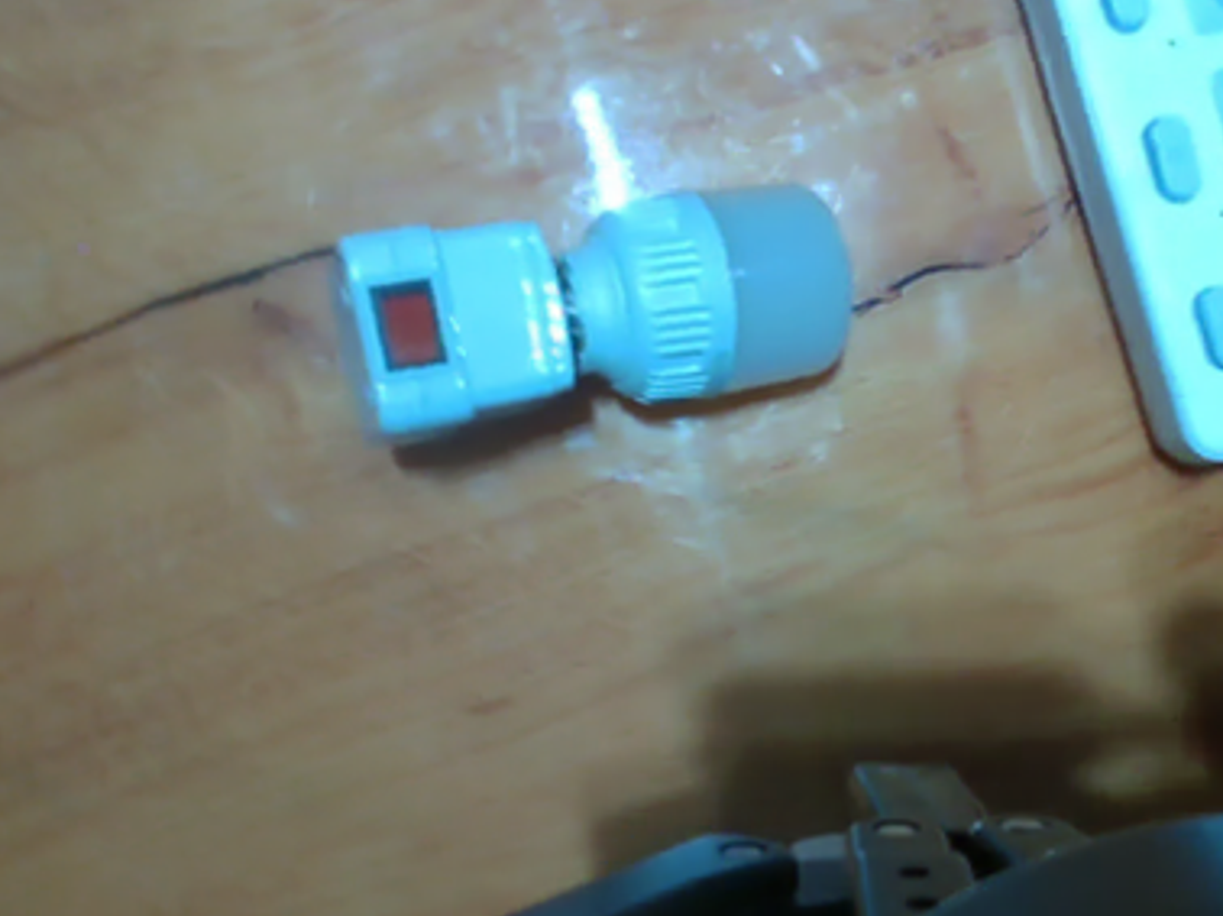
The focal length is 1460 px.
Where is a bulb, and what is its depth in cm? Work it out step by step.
Position in the image: (687, 305)
Endpoints: (345, 342), (849, 278)
Apparent span = sqrt((849 - 345)**2 + (342 - 278)**2) = 508 px
Actual span ~ 11.6 cm
Distance = focal length * actual span / apparent span = 1460 * 11.6 / 508 = 33.3 cm
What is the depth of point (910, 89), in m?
0.381
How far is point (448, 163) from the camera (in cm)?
38.3
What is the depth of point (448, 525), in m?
0.385
